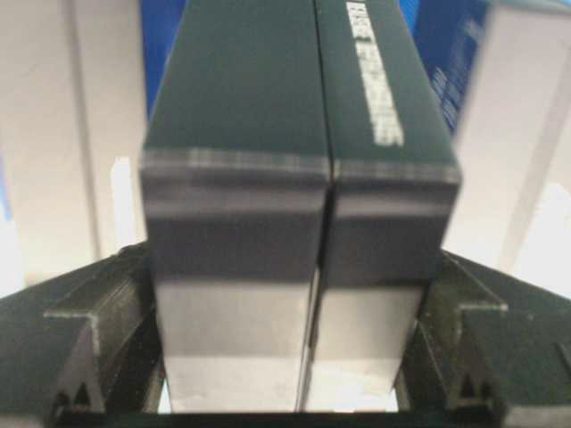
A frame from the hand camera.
the surface at 26,61 further from lens than the surface at 359,110
Return a boolean.
true
The surface at 386,256 is how far from the camera (centimeters)? Just the number.
11.1
Between the surface at 410,347 and the surface at 62,298, which is at greater depth?
surface at 410,347
Between the surface at 331,56 and the surface at 359,110, how far is it (centimeters)? Just the number.
1.9
I'd like the distance from the camera to the surface at 486,107. (in centimeters) Just the number.
19.7
Estimate how far from the lens the surface at 331,56 is. (in centimeters) Just the number.
12.3
what is distance between the surface at 26,61 and the surface at 386,256
(in centimeters) Just the number.
14.0
